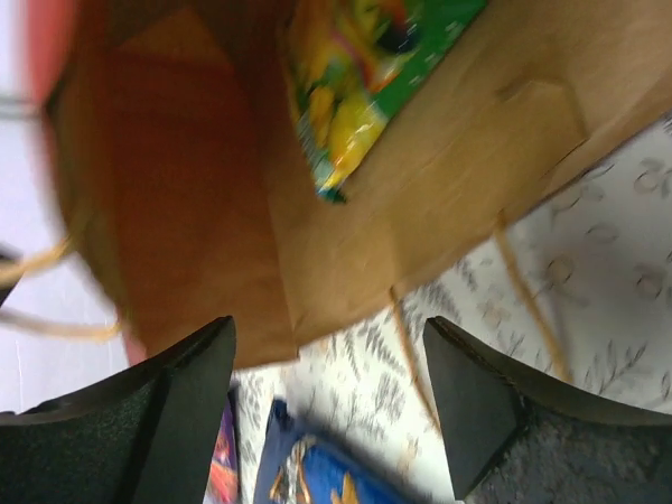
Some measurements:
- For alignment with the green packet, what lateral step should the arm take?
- Right by 0.011m
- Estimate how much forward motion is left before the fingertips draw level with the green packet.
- 0.109m
